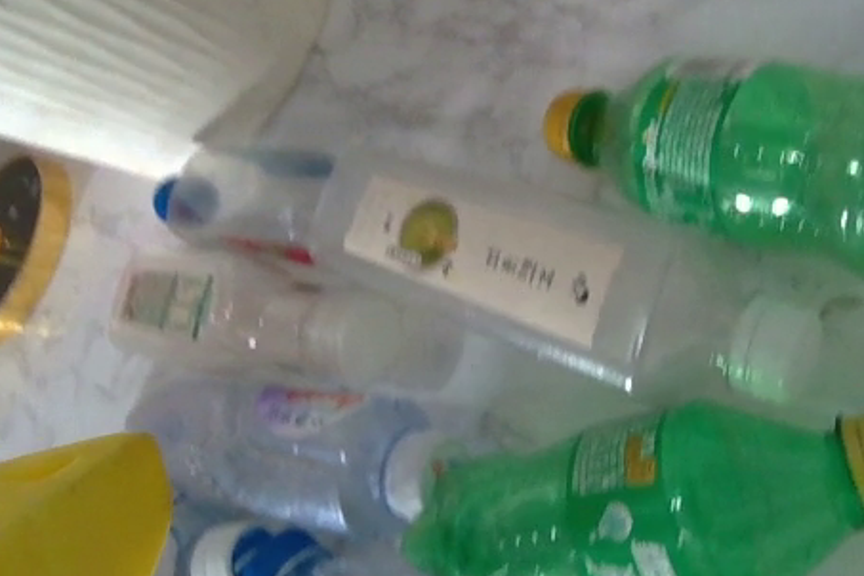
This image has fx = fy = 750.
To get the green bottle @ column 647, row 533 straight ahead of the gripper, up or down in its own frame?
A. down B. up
A
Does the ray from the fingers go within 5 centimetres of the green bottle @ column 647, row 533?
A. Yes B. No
B
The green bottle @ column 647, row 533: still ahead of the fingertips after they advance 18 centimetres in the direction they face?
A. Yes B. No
B
